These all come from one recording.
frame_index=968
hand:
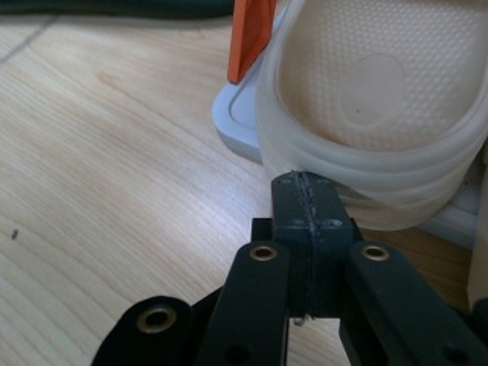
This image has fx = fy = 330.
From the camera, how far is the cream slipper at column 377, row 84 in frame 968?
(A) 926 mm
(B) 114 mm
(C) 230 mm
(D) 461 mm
B
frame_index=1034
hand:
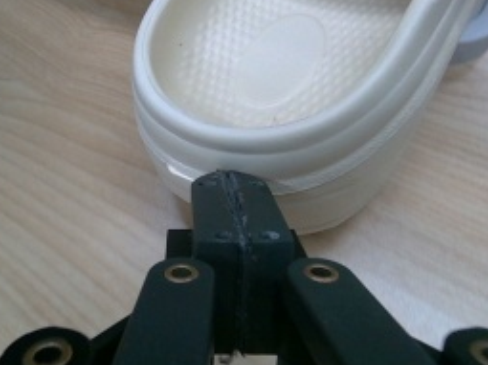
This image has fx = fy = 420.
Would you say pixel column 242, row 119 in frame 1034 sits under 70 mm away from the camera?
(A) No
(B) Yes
A
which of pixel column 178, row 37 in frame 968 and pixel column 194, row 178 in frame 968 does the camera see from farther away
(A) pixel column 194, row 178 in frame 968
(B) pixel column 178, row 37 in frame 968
B
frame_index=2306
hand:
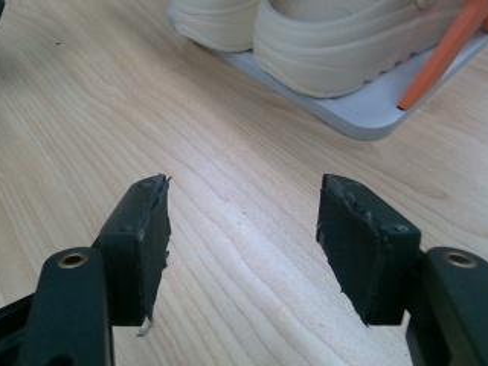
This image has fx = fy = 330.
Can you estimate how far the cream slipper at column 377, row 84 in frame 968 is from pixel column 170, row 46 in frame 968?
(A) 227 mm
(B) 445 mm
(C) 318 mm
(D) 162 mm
D
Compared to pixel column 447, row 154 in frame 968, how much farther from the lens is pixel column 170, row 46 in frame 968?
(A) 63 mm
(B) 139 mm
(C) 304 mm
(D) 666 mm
B
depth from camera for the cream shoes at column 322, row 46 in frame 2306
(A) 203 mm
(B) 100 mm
A
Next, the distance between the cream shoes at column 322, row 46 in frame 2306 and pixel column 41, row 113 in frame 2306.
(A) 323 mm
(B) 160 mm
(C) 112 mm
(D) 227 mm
D
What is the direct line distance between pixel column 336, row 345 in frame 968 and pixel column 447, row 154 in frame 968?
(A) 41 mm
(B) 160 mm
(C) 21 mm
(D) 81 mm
D
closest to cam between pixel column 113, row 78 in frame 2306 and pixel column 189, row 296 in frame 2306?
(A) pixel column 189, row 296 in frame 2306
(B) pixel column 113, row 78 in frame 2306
A
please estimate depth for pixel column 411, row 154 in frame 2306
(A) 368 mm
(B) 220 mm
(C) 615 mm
B
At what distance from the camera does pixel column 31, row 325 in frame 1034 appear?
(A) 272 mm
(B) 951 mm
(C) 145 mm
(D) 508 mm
C
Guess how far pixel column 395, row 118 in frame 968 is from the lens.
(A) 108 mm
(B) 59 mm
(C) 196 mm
A
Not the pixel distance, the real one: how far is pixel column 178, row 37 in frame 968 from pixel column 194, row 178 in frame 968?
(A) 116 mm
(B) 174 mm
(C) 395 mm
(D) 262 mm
A
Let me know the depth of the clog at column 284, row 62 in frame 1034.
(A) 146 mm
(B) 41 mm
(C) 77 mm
A
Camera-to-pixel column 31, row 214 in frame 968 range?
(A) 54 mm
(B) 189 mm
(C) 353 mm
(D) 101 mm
B
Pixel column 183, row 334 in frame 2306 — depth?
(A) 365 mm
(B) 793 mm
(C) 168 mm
C
